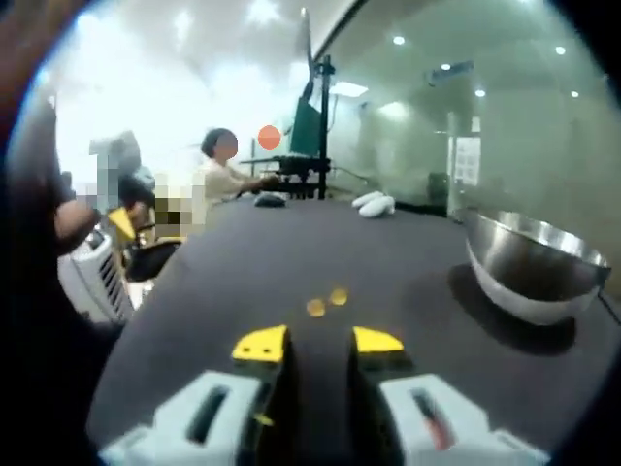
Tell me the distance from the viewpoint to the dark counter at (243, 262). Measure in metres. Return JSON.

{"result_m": 0.247}

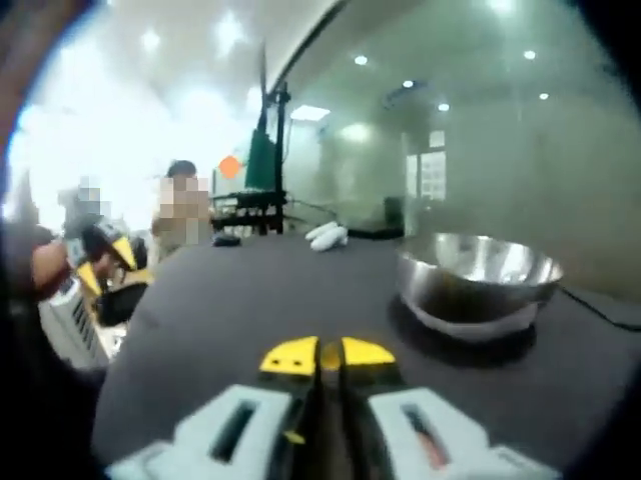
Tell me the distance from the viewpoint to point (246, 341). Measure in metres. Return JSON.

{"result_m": 0.189}

